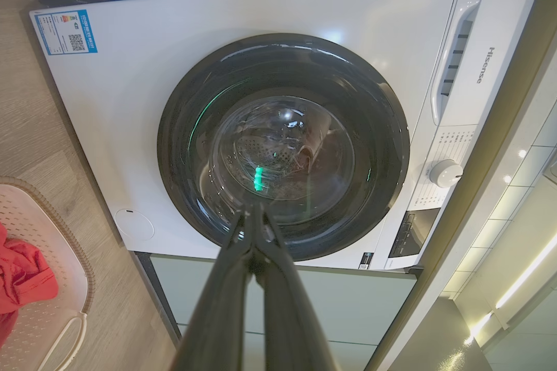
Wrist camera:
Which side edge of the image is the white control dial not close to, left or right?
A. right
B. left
B.
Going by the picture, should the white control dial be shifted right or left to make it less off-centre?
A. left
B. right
A.
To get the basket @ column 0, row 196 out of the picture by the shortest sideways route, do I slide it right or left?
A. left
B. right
A.
